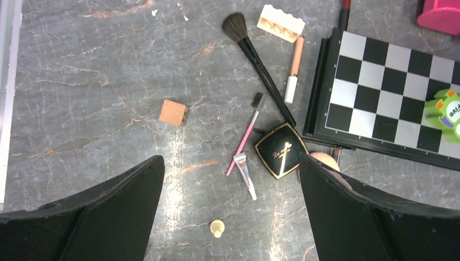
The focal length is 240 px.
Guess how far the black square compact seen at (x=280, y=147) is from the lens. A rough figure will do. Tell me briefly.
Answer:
It's 335 millimeters away.
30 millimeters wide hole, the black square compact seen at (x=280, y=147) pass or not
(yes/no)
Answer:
no
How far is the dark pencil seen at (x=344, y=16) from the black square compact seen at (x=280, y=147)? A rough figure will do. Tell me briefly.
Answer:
231 millimeters
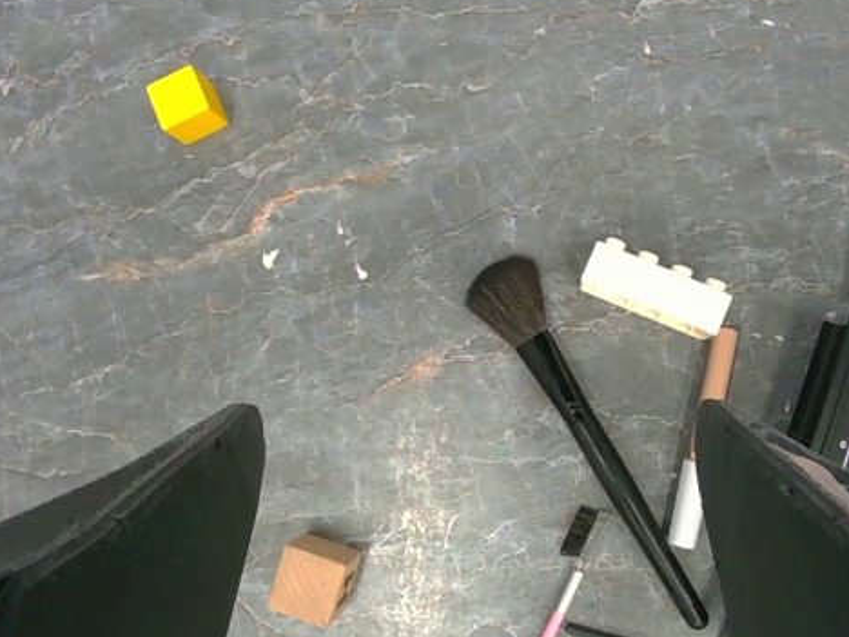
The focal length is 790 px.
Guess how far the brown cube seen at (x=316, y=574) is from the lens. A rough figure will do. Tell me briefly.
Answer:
It's 348 millimeters away.
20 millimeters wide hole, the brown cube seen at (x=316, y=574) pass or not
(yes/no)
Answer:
no
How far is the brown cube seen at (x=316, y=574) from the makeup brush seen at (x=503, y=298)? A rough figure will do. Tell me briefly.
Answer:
150 millimeters
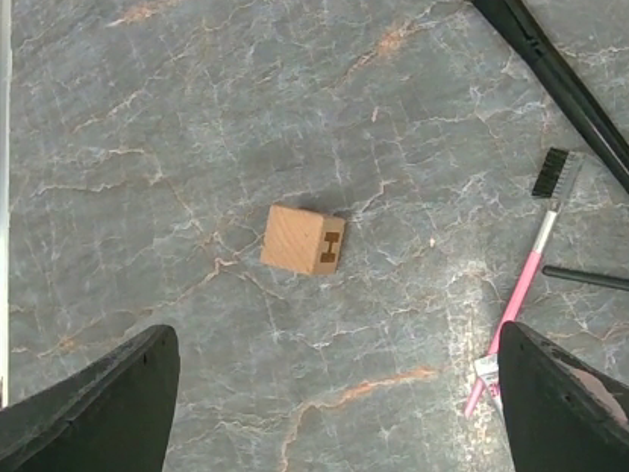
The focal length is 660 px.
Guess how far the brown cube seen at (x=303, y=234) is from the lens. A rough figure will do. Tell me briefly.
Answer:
It's 319 millimeters away.
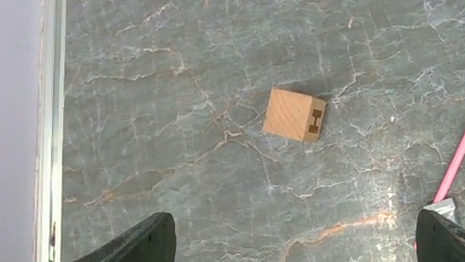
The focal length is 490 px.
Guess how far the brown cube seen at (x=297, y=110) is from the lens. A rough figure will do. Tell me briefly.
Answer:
It's 315 millimeters away.
